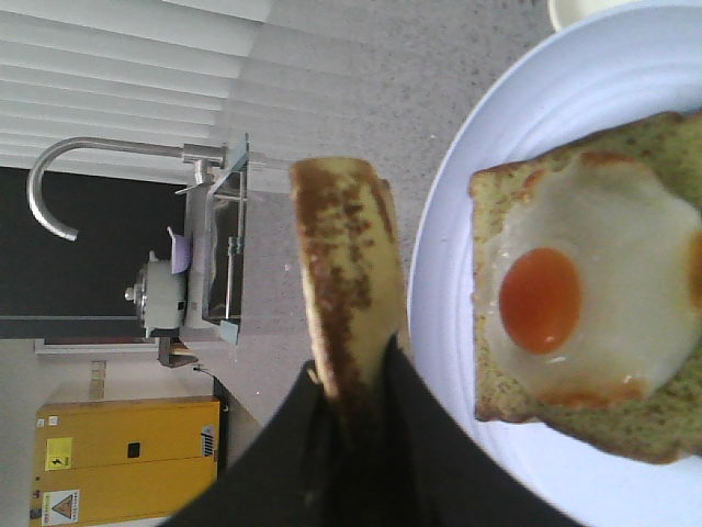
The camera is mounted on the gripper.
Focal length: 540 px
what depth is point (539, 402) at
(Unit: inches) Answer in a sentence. Measured from the camera, point (539, 402) is 8 inches away.
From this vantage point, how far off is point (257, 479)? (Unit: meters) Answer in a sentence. The estimated depth of point (257, 479) from the camera is 0.07 meters.
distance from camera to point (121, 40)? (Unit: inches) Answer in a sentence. Seen from the camera, point (121, 40) lies at a depth of 39 inches.
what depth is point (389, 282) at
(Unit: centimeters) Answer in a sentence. Measured from the camera, point (389, 282) is 10 centimeters away.
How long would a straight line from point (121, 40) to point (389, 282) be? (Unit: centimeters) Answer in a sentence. As the crow flies, point (121, 40) to point (389, 282) is 107 centimeters.
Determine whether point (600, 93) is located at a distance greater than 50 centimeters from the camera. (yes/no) no
